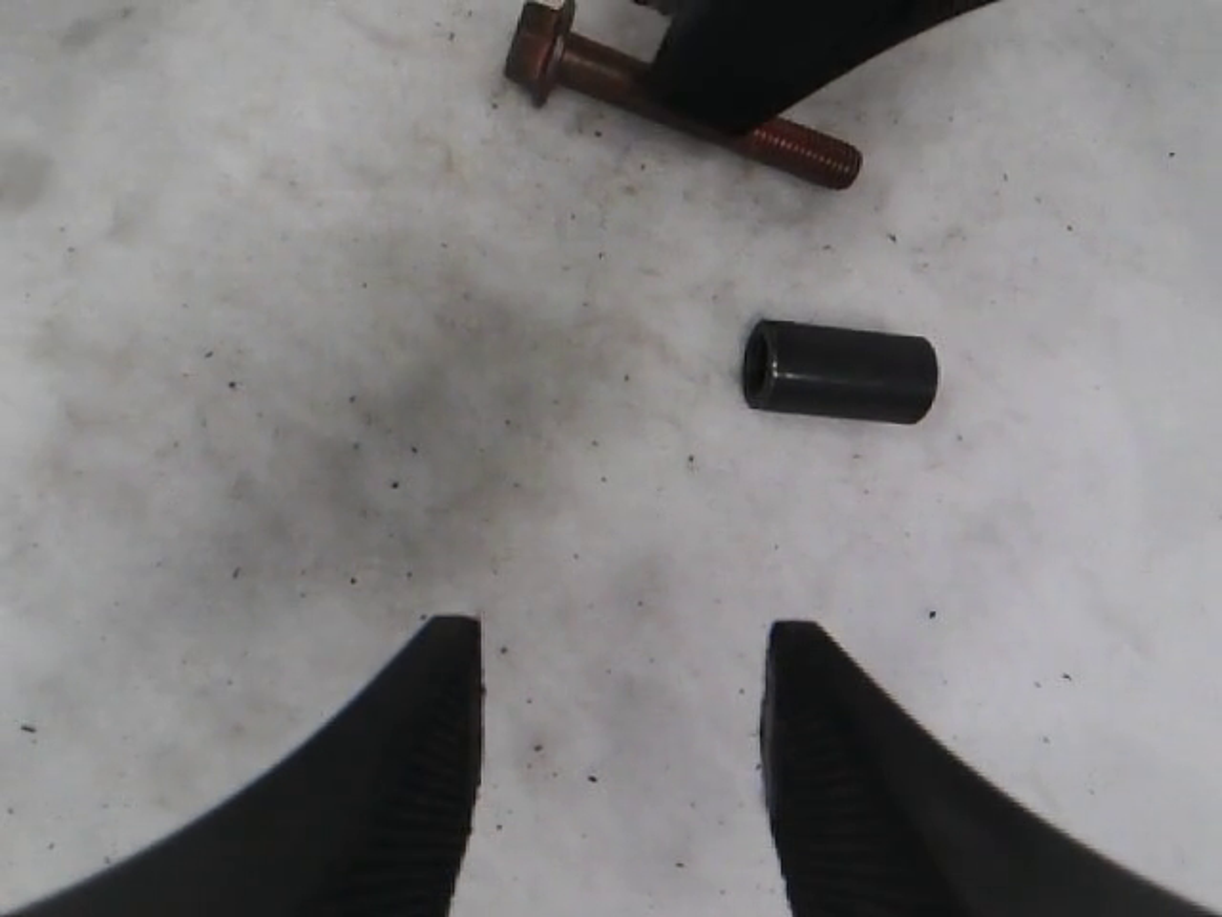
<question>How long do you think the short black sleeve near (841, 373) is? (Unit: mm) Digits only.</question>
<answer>37</answer>
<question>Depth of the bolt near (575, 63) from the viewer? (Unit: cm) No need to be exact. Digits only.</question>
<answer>18</answer>
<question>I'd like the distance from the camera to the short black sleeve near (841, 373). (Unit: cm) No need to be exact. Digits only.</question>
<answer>18</answer>
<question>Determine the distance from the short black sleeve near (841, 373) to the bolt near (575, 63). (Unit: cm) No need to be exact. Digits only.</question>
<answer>8</answer>
